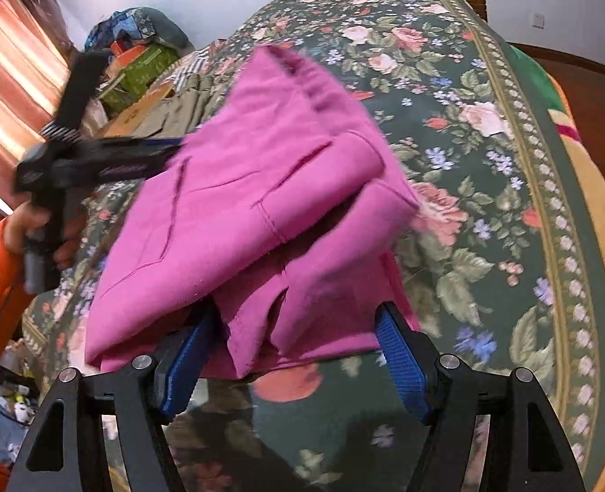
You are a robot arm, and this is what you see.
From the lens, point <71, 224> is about 17 centimeters away.
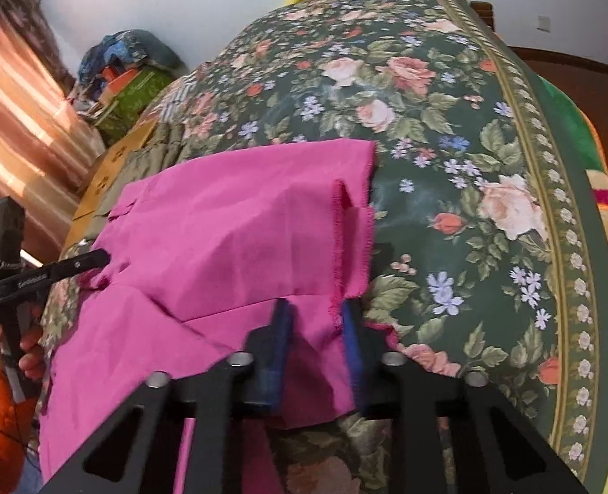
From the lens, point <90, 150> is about 127 centimeters away.
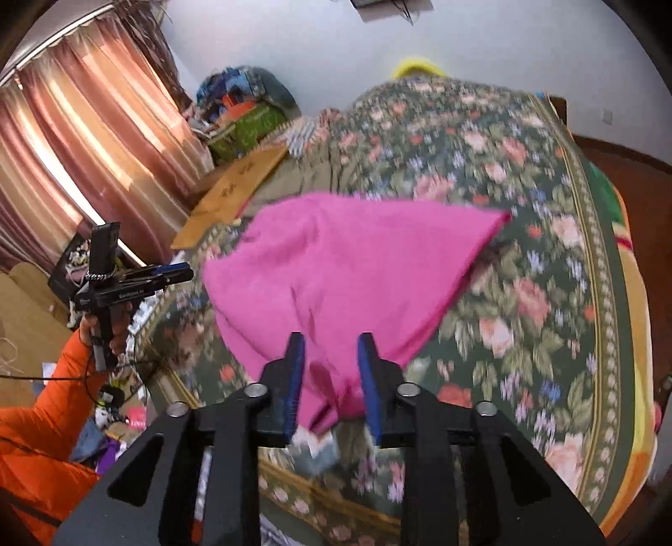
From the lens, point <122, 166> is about 117 centimeters away.
